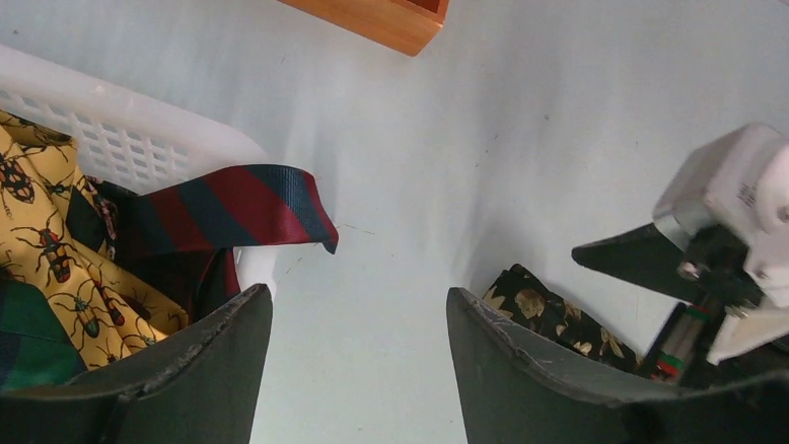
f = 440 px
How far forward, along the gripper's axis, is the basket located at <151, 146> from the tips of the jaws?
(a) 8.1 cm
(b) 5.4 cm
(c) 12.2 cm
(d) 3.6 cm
a
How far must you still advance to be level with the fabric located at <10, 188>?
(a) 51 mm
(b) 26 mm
a
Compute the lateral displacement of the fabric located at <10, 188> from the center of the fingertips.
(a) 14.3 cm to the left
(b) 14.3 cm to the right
a
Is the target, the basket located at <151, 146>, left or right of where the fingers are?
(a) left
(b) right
a
